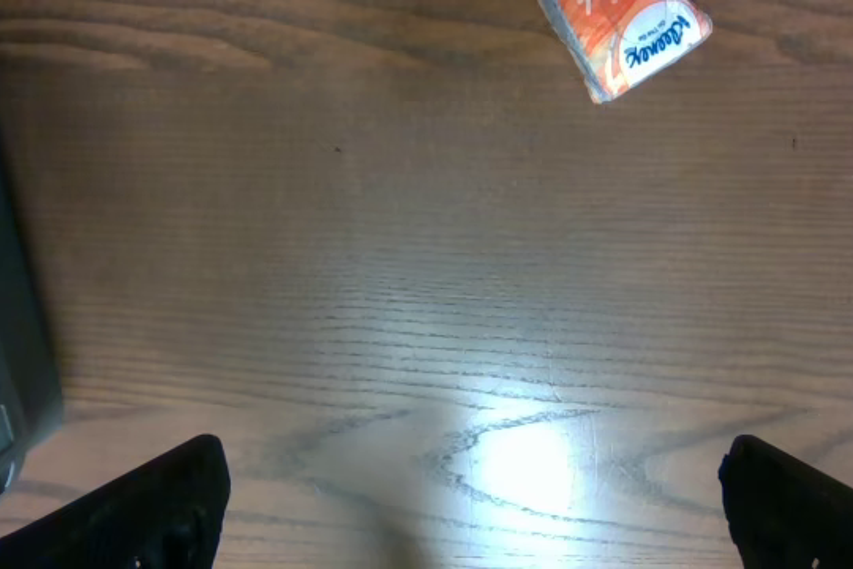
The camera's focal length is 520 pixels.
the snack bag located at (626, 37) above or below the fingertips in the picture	above
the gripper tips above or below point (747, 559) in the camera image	above
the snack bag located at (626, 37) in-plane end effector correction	66 mm to the right, 72 mm up
